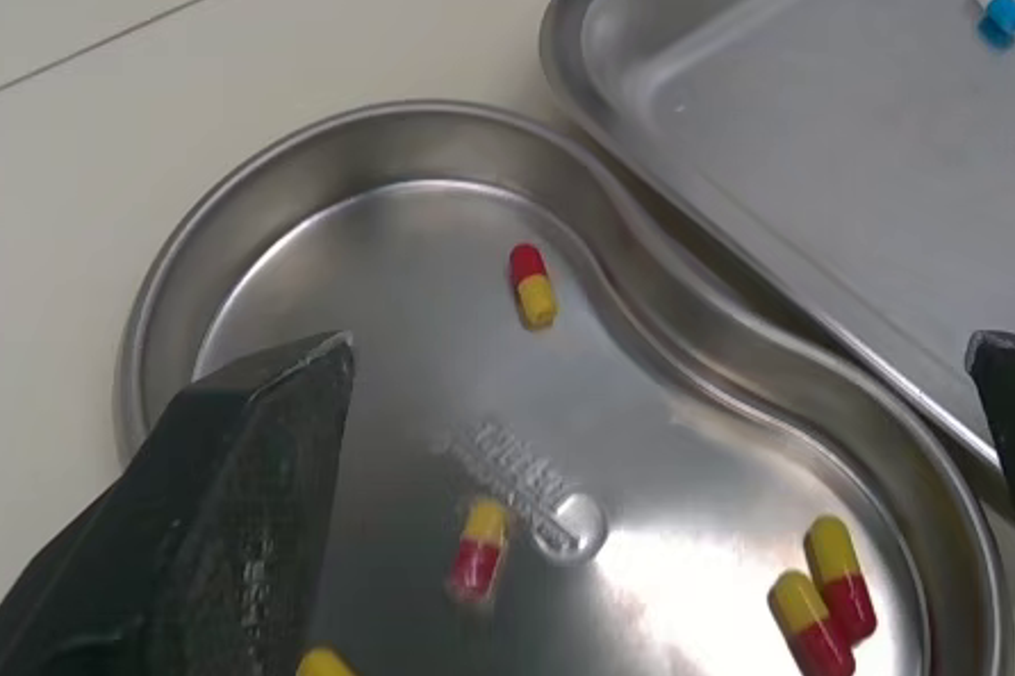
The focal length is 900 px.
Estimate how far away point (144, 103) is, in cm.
22.4
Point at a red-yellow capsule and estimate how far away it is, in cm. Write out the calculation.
Position in the image: (827, 542)
Edges: (819, 520), (859, 641)
Span in pixels = √((859 - 819)² + (641 - 520)²) = 127 px
Real span ≈ 2.2 cm
Depth = focal length · real span / span in pixels = 900 · 2.2 / 127 = 15.6 cm
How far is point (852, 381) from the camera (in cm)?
16.7
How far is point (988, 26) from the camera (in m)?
0.264
